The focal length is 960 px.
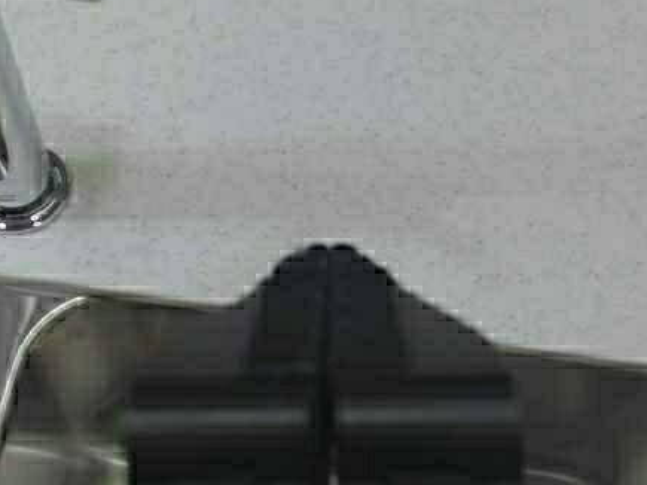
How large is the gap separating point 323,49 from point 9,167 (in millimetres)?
193

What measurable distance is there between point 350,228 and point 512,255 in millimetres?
86

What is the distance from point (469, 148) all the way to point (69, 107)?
221 millimetres

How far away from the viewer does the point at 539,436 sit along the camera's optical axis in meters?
0.545

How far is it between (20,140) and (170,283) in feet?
0.326

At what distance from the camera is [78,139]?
0.520 m

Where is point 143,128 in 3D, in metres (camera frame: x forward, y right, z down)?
(0.525, -0.098, -0.062)

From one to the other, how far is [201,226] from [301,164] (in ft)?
0.212

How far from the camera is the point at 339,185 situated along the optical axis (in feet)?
1.687

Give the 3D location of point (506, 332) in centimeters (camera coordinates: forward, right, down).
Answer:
(47.8, 9.2, 4.5)

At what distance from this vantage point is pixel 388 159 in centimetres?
52.3

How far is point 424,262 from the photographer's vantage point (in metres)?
0.495

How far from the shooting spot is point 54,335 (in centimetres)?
48.3

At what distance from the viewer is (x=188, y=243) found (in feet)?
1.618

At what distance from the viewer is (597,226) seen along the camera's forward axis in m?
0.509

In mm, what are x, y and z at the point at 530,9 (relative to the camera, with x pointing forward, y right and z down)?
(580, 127, -144)

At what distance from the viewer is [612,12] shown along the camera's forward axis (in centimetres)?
58.2

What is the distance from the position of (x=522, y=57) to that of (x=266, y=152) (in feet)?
0.545
